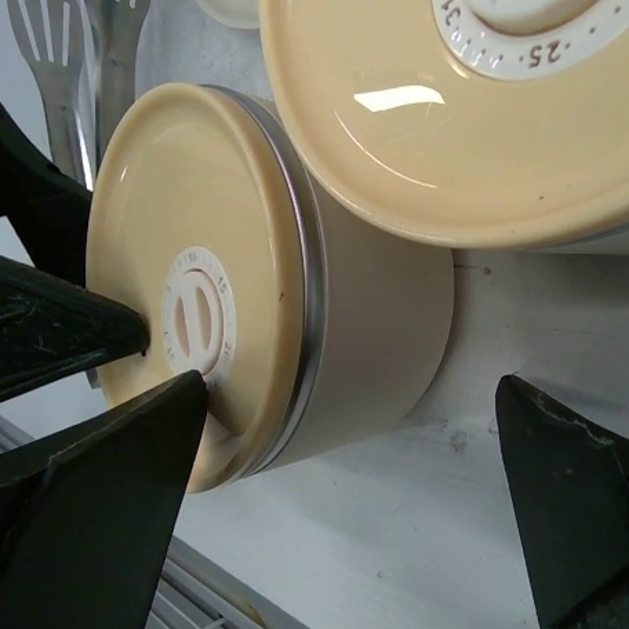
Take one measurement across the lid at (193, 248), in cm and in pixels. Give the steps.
Real span: about 10.6 cm
Endpoints: (187, 86), (204, 489)
Apparent span = sqrt((204 - 187)^2 + (489 - 86)^2) = 403 px
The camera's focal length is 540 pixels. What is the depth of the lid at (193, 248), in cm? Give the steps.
Distance = focal length * real span / apparent span = 540 * 10.6 / 403 = 14.2 cm
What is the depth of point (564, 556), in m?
0.099
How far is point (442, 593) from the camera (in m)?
0.183
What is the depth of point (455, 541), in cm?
17.8
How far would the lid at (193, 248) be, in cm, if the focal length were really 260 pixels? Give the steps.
Distance = focal length * real span / apparent span = 260 * 10.6 / 403 = 6.8 cm
